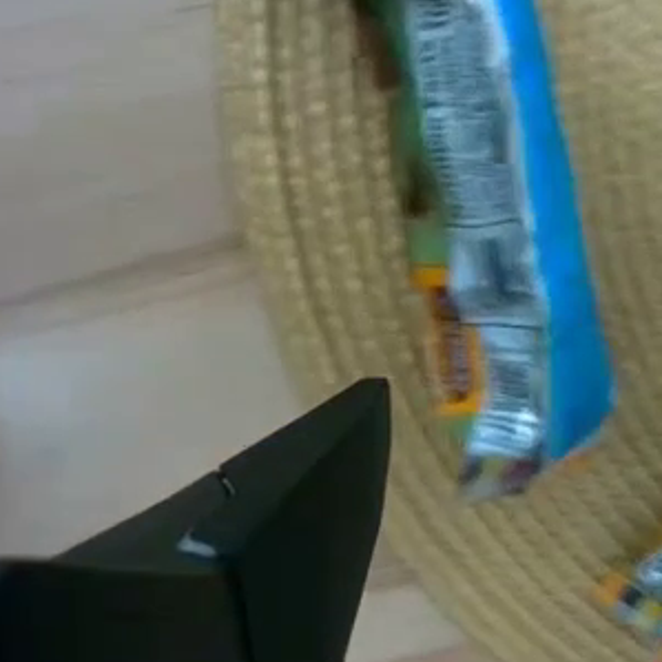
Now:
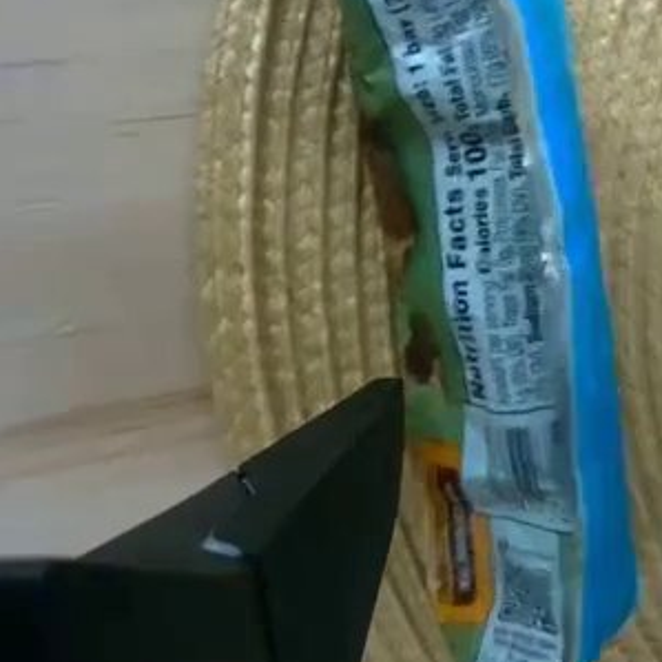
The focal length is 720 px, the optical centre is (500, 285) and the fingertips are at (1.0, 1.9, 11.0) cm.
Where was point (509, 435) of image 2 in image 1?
[484, 245]
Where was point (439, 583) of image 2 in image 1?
[441, 389]
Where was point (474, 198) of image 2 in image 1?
[442, 45]
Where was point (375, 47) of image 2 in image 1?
out of view
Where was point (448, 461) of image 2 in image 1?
[439, 281]
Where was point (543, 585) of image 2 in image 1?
[521, 375]
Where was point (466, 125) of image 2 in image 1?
out of view
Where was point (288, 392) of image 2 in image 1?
[310, 237]
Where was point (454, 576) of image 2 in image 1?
[453, 382]
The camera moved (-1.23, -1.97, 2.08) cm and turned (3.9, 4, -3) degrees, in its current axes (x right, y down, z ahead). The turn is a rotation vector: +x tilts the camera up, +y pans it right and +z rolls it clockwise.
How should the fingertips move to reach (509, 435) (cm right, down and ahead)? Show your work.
In image 1: (484, 245)
Lens distortion: small
With the camera's turn undone = (484, 245) rotated by (-3.9, -4, 3) degrees = (434, 292)
Shift in y = 292 − 435 = -143 px
Pixels from centre = 292 − 285 = 7 px
Depth = (focal length × move down − pixels from centre × move ahead) / shift = (720 × (-1.97) − 7 × 2.08) / (-143) = (-1418.4 − 14.56) / (-143) = -1432.96 / (-143) = 10.0 cm
Right of the camera = (x − centre x) × depth / focal length = (509 − 500) × 10.0 / 720 = 0.1 cm
Down from the camera = (y − centre y) × depth / focal length = (435 − 285) × 10.0 / 720 = 2.1 cm
Offset = (right, down, depth) − fingertips = (0.1, 2.1, 10.0) − (1.0, 1.9, 11.0) = (-0.9, 0.2, -1.0) cm
Between the fingers? yes
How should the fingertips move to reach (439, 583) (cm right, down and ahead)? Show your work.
In image 1: (441, 389)
Lens distortion: small
With the camera's turn undone = (441, 389) rotated by (-3.9, -4, 3) degrees = (382, 436)
Shift in y = 436 − 583 = -147 px
Pixels from centre = 436 − 285 = 151 px
Depth = (focal length × move down − pixels from centre × move ahead) / shift = (720 × (-1.97) − 151 × 2.08) / (-147) = (-1418.4 − 314.08) / (-147) = -1732.48 / (-147) = 11.8 cm
Right of the camera = (x − centre x) × depth / focal length = (439 − 500) × 11.8 / 720 = -1.0 cm
Down from the camera = (y − centre y) × depth / focal length = (583 − 285) × 11.8 / 720 = 4.9 cm
Offset = (right, down, depth) − fingertips = (-1.0, 4.9, 11.8) − (1.0, 1.9, 11.0) = (-2.0, 3.0, 0.8) cm
Between the fingers? no
